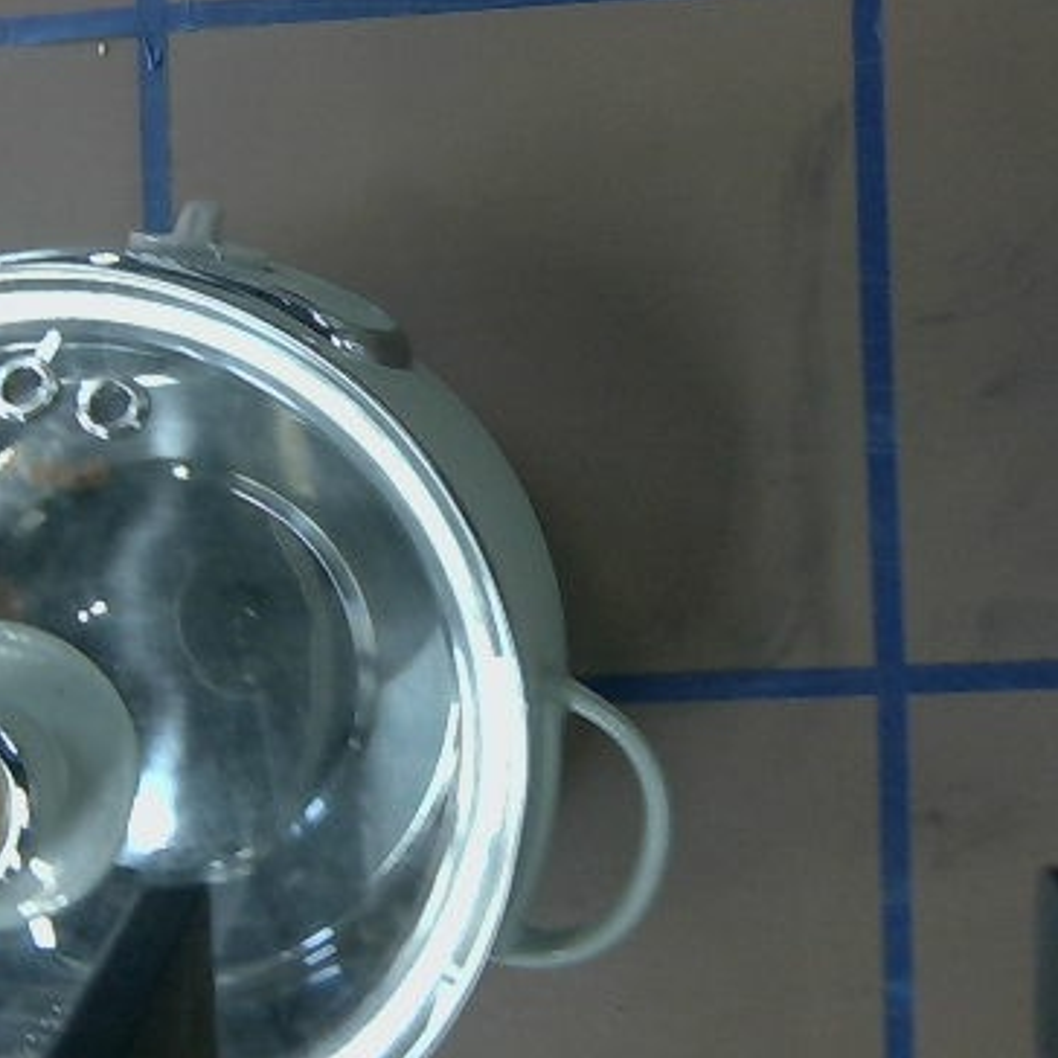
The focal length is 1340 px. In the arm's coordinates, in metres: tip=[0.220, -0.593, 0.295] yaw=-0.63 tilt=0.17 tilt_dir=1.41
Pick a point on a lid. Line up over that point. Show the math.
Lid: pixel (56, 693)
Going straight down, the gripper lands at: (622, 633)
Error right in the image ≈ -0.122 m
Error up in the image ≈ 0.008 m (as if seen from straight overhead; perspective puts the point's pixel below the landing spot)
Image right, in the arm's axes = (cos(yaw), sin(yaw)) = (cos(-0.63), sin(-0.63)) = (0.808, -0.589)
Image up, in the arm's axes = (-sin(yaw), cos(yaw)) = (0.589, 0.808)
Move = error right × image right + error up × image up = -0.122 × (0.808, -0.589) + 0.008 × (0.589, 0.808) = (-0.094, 0.078) m
Goal = tip + move = (0.220, -0.593) + (-0.094, 0.078) = (0.126, -0.515) m
Length of the move = √((-0.094)² + 0.078²) = 0.122 m
Lined up before moving (within 0.02 m)? 0.122 ≥ 0.02, so no
